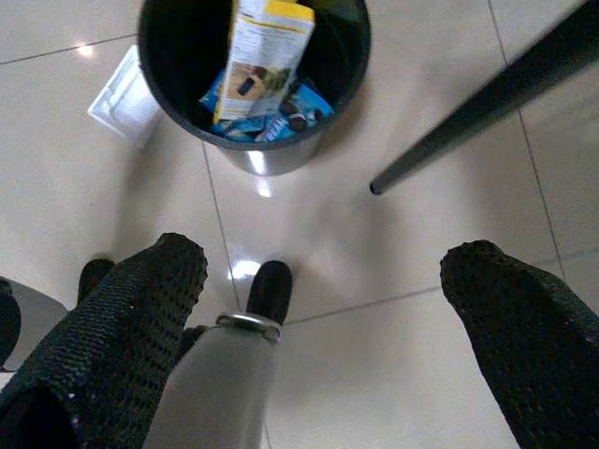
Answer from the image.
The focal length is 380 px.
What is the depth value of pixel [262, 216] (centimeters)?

63.5 cm

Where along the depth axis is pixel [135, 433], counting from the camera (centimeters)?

6.4 cm

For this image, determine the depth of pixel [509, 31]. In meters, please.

0.645 m

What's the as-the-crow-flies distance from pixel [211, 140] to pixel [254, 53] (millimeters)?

161 mm

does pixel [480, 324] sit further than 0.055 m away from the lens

yes

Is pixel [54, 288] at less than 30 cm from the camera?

no

